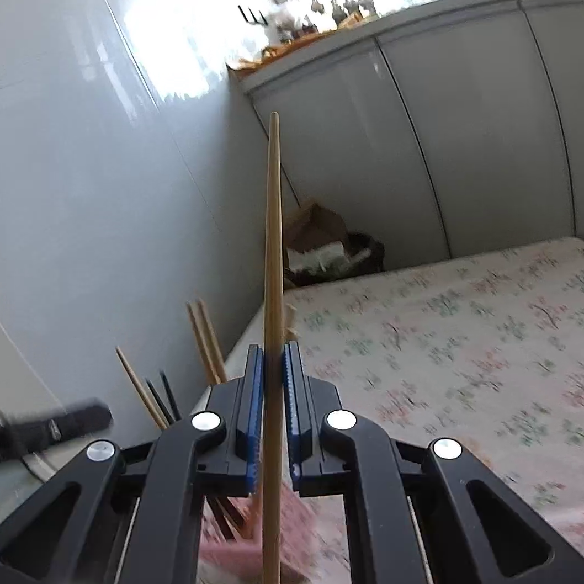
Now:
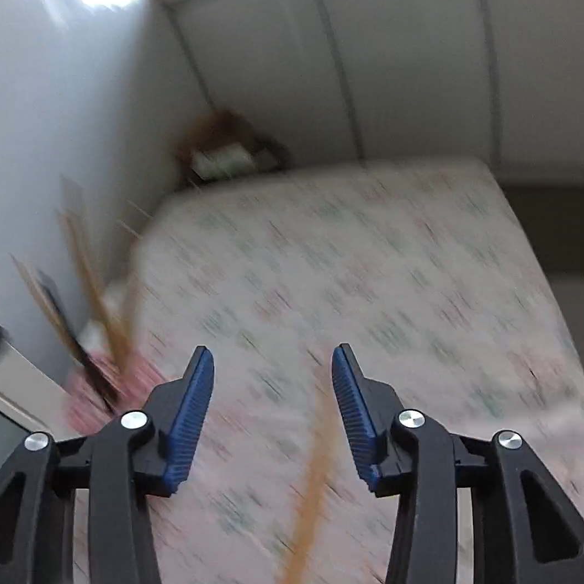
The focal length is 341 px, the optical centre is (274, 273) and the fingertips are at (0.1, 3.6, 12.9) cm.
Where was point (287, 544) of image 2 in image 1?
out of view
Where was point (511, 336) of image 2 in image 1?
out of view
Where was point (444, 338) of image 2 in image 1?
[577, 421]
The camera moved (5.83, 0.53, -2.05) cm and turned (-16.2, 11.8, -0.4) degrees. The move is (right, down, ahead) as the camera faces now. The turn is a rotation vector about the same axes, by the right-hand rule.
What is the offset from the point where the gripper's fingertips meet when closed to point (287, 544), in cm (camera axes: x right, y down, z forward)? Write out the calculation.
In image 1: out of view, so can't triangulate
Estimated depth ≈ 20.1 cm
Right of the camera ≈ 1.0 cm
Down from the camera ≈ 20.9 cm
From the fingertips = (right, down, depth) - fingertips = (1.0, 20.9, 20.1) - (0.1, 3.6, 12.9) = (0.9, 17.3, 7.2) cm
Between the fingers? no
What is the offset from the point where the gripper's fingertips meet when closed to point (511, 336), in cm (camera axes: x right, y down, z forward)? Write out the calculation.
In image 1: out of view, so can't triangulate
Estimated depth ≈ 25.8 cm
Right of the camera ≈ 22.2 cm
Down from the camera ≈ 6.0 cm
From the fingertips = (right, down, depth) - fingertips = (22.2, 6.0, 25.8) - (0.1, 3.6, 12.9) = (22.1, 2.4, 12.9) cm
Between the fingers? no
